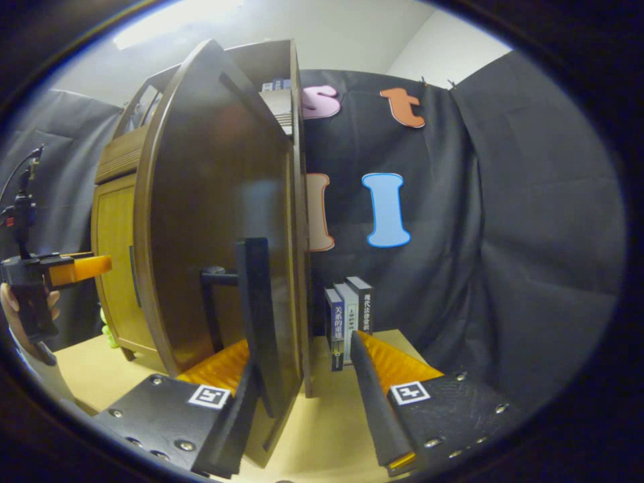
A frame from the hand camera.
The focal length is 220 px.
When pixel [442, 388] and pixel [479, 320] are compared by camera distance, the farther is pixel [479, 320].
Looking through the camera, pixel [341, 219] is about 77 centimetres away.
Pixel [178, 339] lies at roughly 10 centimetres from the camera.
In the real scene, pixel [479, 320] and pixel [171, 232] are separated by 102 centimetres, point to point.
Along the camera's viewing axis, pixel [171, 232] is 10 centimetres out.
The range from the camera to pixel [370, 259] is 76 centimetres.
The camera is separated from pixel [310, 184] by 77 centimetres.
